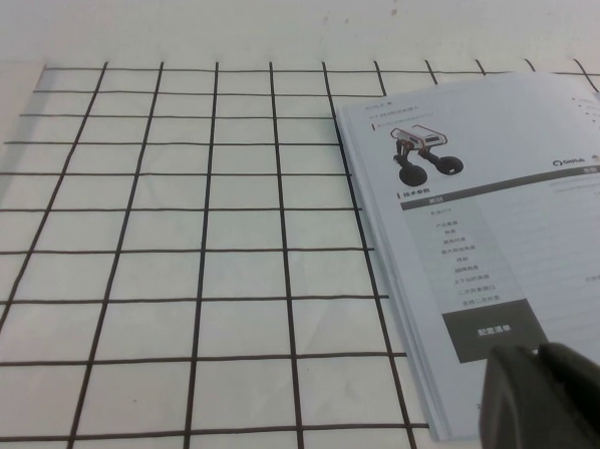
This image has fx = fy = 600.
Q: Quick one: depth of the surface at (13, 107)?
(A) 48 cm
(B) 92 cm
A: A
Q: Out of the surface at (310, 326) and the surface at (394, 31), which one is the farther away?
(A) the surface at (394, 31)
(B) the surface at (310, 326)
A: A
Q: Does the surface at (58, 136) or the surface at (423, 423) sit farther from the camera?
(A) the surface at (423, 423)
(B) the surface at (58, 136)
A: B
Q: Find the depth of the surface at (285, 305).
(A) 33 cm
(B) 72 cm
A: A
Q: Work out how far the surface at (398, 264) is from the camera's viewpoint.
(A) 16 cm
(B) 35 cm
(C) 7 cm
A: B
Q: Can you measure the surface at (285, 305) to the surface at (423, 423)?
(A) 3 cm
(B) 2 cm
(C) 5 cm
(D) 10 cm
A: D
